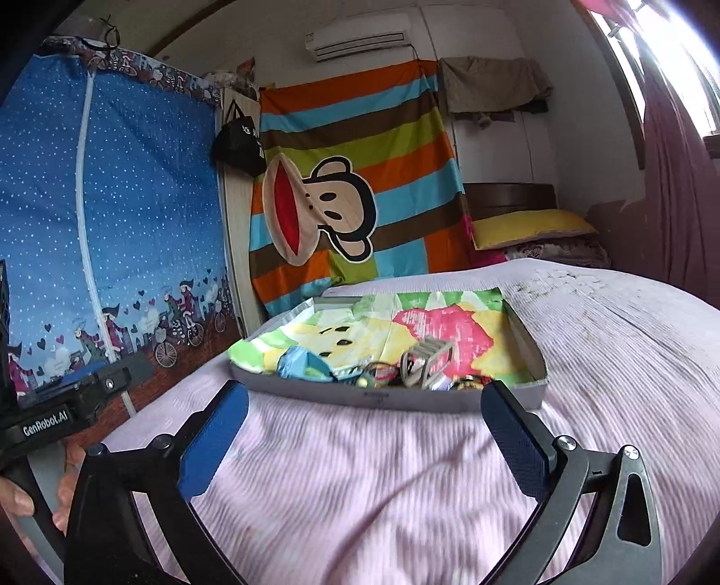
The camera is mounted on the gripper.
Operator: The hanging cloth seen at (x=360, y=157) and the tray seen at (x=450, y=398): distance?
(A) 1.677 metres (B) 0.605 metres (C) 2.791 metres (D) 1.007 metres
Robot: (A)
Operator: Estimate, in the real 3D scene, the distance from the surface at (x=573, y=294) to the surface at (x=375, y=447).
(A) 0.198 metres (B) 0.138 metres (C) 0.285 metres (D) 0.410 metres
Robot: (D)
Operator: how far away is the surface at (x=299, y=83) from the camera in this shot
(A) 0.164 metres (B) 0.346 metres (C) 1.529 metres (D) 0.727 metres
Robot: (C)
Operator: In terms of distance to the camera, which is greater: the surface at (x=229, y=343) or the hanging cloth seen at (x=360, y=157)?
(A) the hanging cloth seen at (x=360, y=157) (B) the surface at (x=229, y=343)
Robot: (A)
